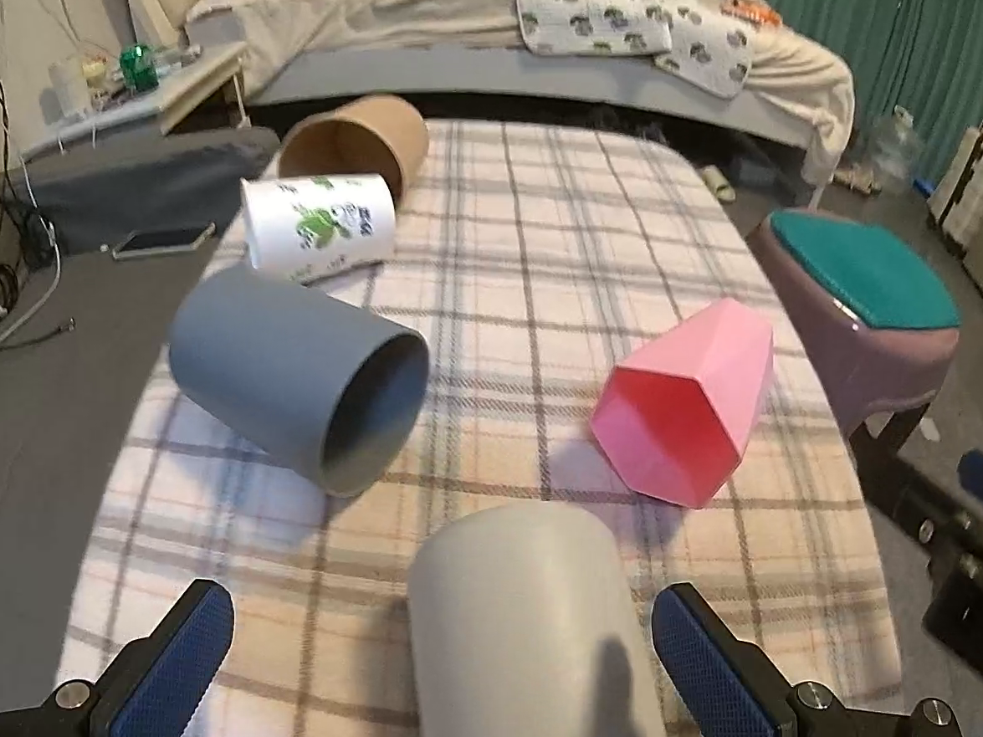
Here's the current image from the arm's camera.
Question: In image coordinates, must the purple stool at pixel column 870, row 311 move up or down to reach the brown paper cup at pixel column 335, row 141?
Answer: up

Question: Thinking about the brown paper cup at pixel column 335, row 141, would the grey cup at pixel column 308, row 376 need to go farther away from the camera or closer to the camera to end up in the same spot?
Answer: farther

Question: In camera terms, the target is the purple stool at pixel column 870, row 311: what left/right, up/down and forward/back move should the grey cup at pixel column 308, row 376 make to get there? Answer in inches.
Answer: 18.3 inches right / 4.1 inches up / 7.5 inches forward

